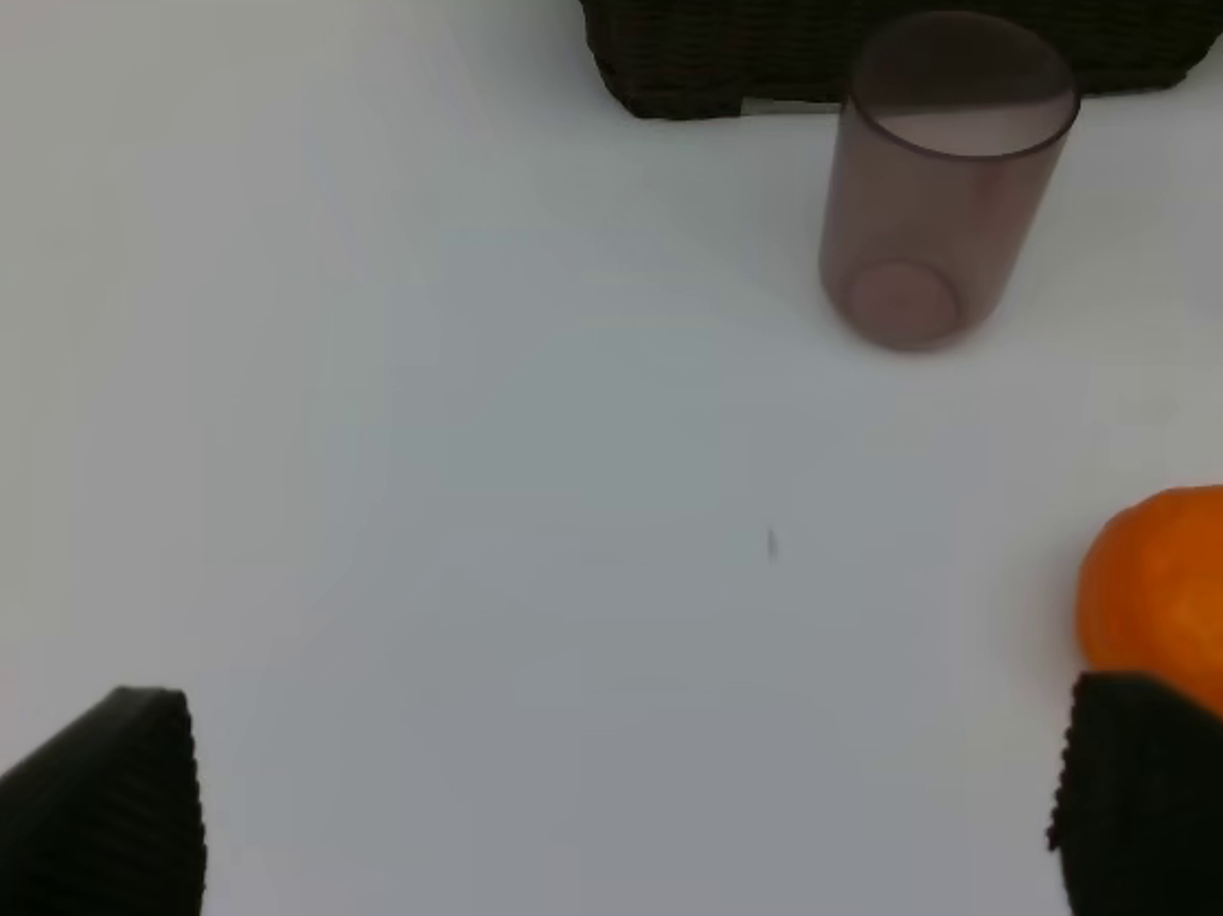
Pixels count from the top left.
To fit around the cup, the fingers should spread 0.07 m.
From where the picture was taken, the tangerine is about 0.36 m away.
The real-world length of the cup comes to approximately 0.12 m.
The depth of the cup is 0.40 m.
